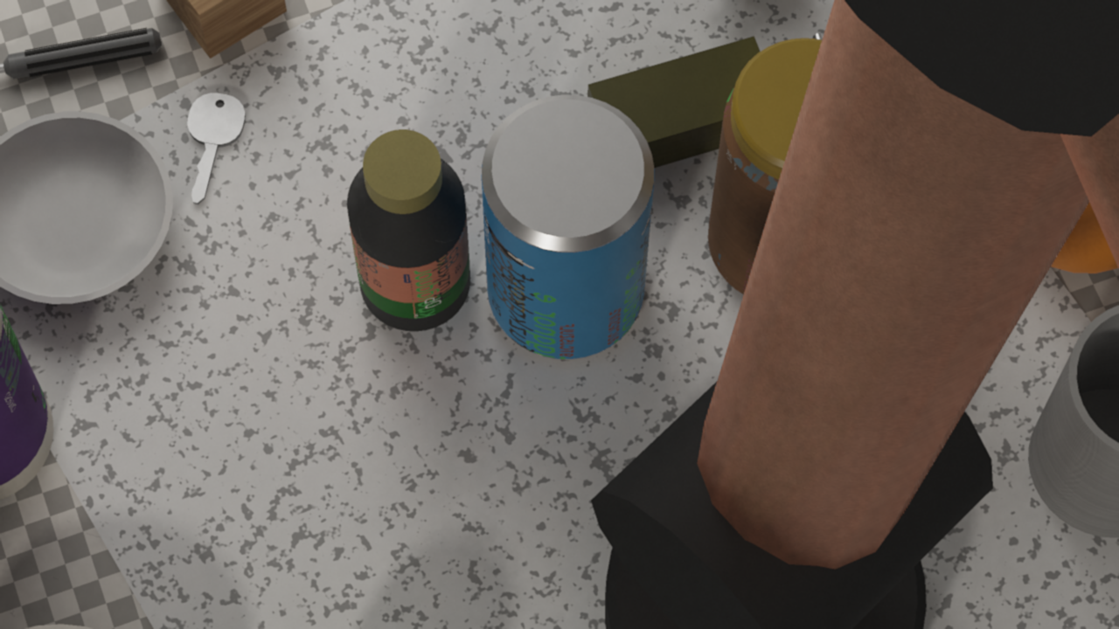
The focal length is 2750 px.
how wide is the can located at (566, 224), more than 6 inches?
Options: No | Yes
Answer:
No
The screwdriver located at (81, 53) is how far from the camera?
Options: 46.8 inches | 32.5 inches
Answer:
46.8 inches
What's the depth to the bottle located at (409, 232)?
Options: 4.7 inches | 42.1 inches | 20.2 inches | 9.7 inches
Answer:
42.1 inches
